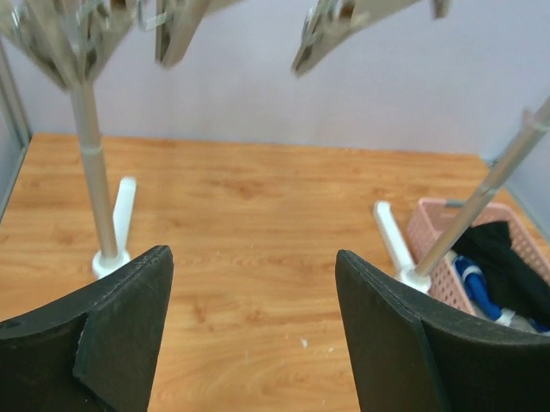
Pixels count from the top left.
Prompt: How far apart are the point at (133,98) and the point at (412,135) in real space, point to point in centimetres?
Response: About 65.9 cm

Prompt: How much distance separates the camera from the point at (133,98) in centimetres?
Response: About 72.8 cm

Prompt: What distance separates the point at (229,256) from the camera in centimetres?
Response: About 64.4 cm

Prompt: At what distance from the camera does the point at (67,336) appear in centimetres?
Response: About 6.9 cm

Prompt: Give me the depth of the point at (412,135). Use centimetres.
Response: About 94.2 cm

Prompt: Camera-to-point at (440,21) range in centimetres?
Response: About 72.9 cm

